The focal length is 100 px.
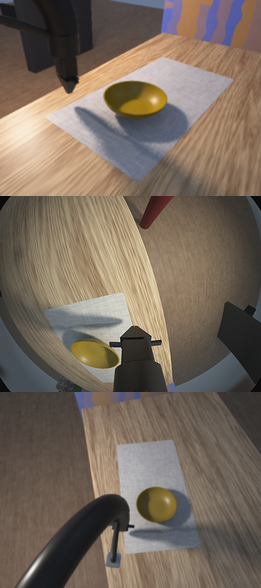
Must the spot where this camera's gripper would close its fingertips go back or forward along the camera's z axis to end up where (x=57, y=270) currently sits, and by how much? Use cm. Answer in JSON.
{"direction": "back", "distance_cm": 2.3}

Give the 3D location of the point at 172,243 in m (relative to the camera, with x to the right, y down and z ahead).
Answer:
(0.381, -0.455, 0.739)

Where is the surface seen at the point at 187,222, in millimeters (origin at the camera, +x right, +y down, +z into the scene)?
(565, -720, 654)

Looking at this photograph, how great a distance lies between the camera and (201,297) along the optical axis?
939 mm

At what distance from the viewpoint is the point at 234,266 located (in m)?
0.808

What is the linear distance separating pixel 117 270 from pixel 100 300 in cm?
6.8

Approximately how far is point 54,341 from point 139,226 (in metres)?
0.935

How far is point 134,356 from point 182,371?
9.220 ft

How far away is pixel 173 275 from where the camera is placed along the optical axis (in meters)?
0.839

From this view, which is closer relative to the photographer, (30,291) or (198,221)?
(30,291)

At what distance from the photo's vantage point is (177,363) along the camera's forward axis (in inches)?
56.33

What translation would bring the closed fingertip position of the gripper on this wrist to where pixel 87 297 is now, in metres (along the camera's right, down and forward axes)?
(-0.096, -0.058, 0.002)

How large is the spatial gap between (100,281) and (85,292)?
0.041 m

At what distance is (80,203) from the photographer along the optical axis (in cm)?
11.6

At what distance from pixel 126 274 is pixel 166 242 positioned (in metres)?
0.773

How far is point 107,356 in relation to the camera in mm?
241

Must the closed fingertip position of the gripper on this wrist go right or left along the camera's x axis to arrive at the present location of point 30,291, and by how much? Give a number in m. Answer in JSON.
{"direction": "left", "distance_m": 0.295}

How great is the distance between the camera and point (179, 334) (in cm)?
111.0

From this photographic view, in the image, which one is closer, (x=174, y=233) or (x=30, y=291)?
(x=30, y=291)

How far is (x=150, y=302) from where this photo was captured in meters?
0.195

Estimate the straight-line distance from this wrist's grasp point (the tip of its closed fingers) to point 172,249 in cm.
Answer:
83.7

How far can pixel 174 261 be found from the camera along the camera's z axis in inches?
31.34

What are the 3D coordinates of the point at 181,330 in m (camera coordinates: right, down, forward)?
(0.668, 0.480, 1.083)

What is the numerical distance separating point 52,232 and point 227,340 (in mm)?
2287

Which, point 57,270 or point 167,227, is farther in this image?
point 167,227
